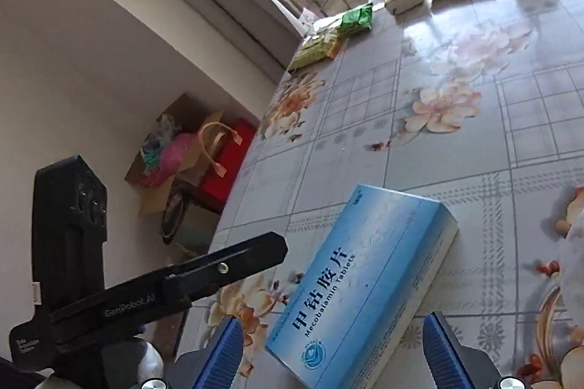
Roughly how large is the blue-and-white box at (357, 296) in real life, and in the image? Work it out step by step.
Actual size ≈ 12.9 cm
Edge pixels: (306, 385), (416, 196)
Apparent size = √((416 − 306)² + (385 − 196)²) = 219 px
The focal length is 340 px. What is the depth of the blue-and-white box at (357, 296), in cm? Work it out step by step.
Distance = focal length × actual size ÷ apparent size = 340 × 12.9 ÷ 219 = 20.0 cm
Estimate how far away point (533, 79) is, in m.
0.215
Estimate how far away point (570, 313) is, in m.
0.139
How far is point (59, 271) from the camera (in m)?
0.127
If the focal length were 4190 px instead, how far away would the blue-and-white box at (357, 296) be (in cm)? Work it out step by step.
Distance = focal length × actual size ÷ apparent size = 4190 × 12.9 ÷ 219 = 246.8 cm
